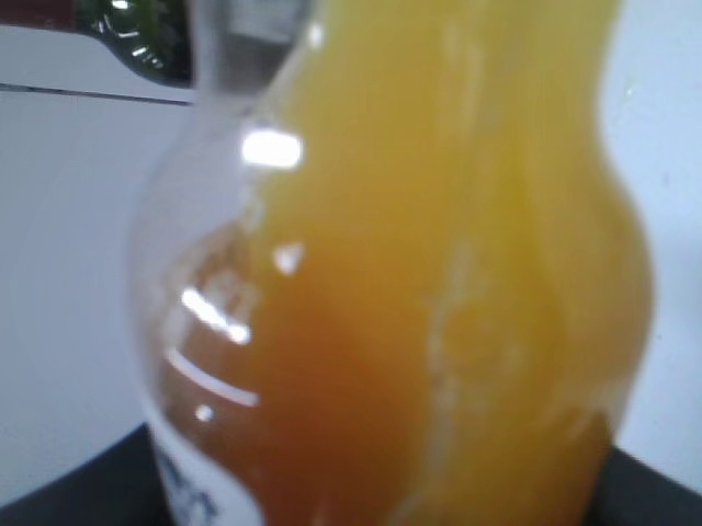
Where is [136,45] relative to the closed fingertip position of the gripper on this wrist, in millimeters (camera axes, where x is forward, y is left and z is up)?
(72, 79, 104)

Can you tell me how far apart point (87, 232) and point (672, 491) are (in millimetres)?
408

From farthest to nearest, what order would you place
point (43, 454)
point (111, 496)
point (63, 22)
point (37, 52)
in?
point (43, 454)
point (37, 52)
point (63, 22)
point (111, 496)

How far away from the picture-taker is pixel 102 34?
18.4 centimetres

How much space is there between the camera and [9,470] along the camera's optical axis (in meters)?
0.44

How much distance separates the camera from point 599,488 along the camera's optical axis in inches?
2.76

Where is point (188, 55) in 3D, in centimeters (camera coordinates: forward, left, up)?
(20.6, 6.3, 7.3)

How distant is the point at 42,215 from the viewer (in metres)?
0.39

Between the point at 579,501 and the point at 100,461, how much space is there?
0.211ft

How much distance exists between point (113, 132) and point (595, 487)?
38.7 centimetres

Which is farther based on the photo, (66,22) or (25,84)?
(25,84)

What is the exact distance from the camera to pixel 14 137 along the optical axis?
361 millimetres

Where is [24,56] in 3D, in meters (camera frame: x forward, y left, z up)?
(0.344, 0.209, 0.122)

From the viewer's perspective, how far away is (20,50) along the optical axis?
13.47 inches

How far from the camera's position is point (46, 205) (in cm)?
38.3

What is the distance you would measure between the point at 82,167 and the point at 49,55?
0.246 ft

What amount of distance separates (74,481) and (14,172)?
1.196ft

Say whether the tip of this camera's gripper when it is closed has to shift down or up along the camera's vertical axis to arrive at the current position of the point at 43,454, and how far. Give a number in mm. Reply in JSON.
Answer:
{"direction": "down", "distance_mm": 137}

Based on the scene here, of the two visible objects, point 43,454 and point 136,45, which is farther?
point 43,454

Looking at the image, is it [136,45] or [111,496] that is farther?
[136,45]

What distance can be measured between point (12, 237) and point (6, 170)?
0.05 meters

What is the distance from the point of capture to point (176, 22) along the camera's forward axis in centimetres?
19.6

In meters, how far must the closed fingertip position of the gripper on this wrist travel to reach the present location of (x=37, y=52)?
0.34

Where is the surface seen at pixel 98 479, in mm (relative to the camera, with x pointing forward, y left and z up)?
(71, 33, -30)

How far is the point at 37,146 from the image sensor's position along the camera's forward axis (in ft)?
1.21

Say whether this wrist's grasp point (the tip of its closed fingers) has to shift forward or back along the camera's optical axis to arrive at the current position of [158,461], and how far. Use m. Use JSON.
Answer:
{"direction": "back", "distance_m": 0.045}

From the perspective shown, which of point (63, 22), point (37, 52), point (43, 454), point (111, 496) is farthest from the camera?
point (43, 454)
